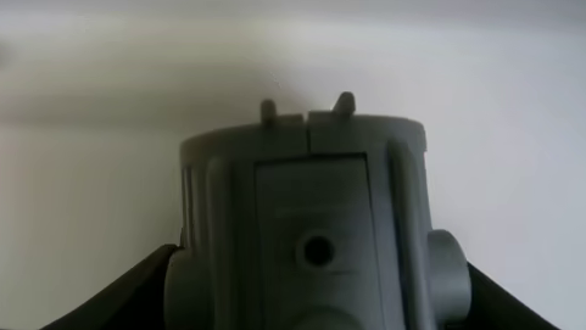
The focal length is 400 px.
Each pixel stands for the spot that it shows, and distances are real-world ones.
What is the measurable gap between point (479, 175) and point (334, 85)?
2.50 inches

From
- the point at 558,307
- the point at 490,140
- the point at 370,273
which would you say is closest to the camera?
the point at 370,273

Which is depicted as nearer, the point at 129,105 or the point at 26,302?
the point at 26,302

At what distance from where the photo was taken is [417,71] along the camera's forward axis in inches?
6.27

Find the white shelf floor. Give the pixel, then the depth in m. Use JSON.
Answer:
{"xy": [535, 179], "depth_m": 0.141}

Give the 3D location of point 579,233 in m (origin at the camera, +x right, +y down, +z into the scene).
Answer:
(0.095, 0.023, 0.133)

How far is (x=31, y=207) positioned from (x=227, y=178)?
11.5 cm

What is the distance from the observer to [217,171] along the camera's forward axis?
0.070 metres

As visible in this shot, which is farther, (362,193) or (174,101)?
(174,101)

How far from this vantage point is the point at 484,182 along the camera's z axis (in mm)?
141

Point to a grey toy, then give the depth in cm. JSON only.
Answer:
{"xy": [303, 179], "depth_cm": 6.9}

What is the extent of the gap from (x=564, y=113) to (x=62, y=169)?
0.192 m

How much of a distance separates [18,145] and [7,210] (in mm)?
27

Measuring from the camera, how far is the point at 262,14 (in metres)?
0.174

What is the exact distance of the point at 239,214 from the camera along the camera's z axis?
2.67 inches

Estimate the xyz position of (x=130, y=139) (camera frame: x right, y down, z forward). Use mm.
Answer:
(-64, -10, 153)

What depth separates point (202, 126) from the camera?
0.505 feet

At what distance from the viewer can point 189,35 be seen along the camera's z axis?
0.171 meters

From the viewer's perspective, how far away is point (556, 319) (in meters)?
0.124
